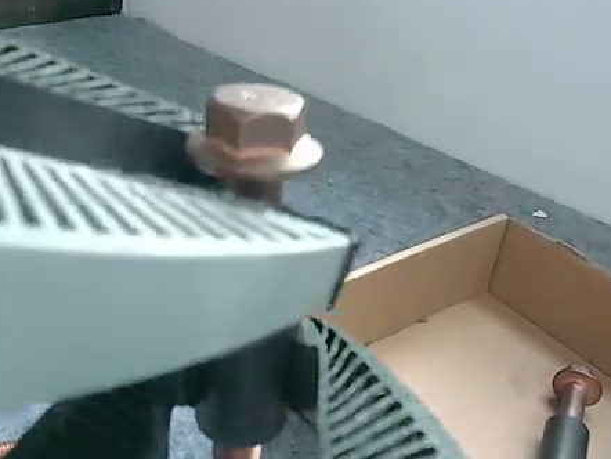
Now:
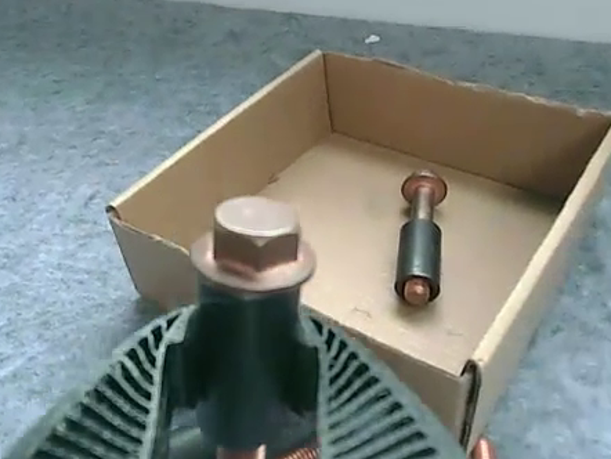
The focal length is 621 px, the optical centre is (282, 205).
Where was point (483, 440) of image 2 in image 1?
out of view
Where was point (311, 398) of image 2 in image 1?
on the gripper
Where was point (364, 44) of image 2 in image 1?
[530, 216]
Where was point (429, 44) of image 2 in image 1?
[596, 238]
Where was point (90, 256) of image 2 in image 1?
hidden
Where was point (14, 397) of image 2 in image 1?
hidden
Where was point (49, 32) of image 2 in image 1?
hidden
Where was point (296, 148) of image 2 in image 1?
[452, 296]
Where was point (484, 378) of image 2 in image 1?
out of view
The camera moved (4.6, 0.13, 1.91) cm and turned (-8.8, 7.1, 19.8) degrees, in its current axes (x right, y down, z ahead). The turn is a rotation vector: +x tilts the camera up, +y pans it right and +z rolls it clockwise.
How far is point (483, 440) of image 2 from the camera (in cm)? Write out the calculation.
Match in image 1: out of view, so can't triangulate
Estimated depth: about 20.7 cm
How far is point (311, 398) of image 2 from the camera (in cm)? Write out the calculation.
Match in image 1: it moves with the camera, so can't triangulate
Estimated depth: about 11.0 cm
